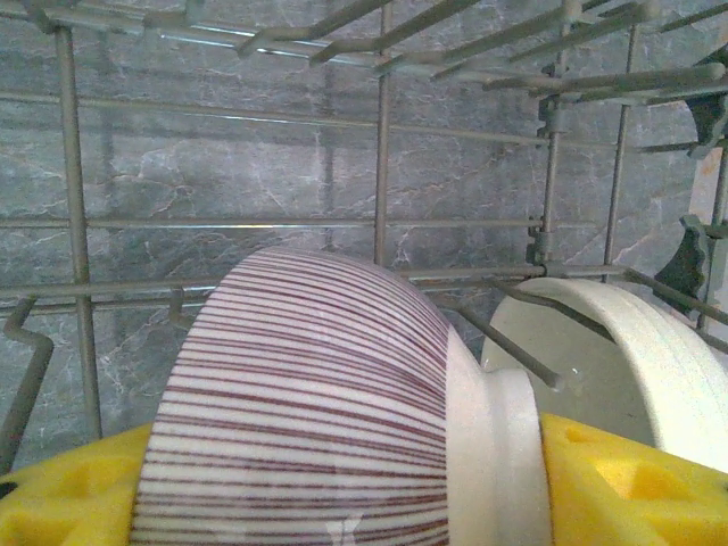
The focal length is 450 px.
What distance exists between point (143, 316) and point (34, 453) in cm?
7.0

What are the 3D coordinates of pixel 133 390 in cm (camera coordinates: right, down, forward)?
(-10.2, 5.3, 19.2)

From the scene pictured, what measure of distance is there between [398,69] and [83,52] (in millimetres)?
128

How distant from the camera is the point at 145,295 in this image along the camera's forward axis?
0.189 m

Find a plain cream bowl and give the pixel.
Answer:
(648, 364)

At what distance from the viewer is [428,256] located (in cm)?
23.9

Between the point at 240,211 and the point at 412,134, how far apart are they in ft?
0.307

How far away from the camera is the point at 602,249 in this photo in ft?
0.942

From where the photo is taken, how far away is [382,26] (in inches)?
8.24

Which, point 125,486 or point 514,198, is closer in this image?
point 125,486

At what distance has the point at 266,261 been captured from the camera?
89 millimetres

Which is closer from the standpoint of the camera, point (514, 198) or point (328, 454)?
point (328, 454)

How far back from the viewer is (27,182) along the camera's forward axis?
16.8cm

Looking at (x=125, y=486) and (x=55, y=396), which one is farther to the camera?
(x=55, y=396)

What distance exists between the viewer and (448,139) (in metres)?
0.234

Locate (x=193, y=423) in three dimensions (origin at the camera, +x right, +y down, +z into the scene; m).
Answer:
(-0.026, 0.023, 0.065)

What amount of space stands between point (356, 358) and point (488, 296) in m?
0.193

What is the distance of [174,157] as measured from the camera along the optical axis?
186mm
